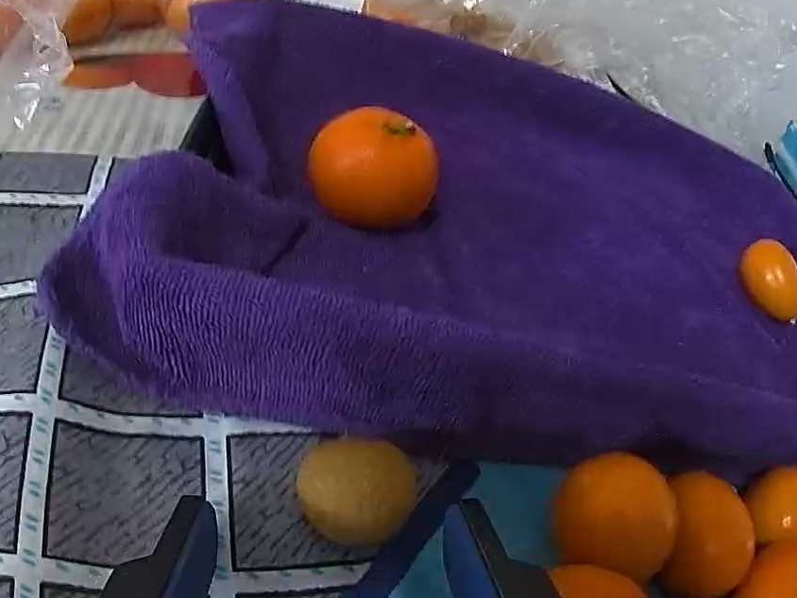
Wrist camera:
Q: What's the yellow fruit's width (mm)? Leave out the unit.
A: 26
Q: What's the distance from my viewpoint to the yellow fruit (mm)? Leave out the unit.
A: 116
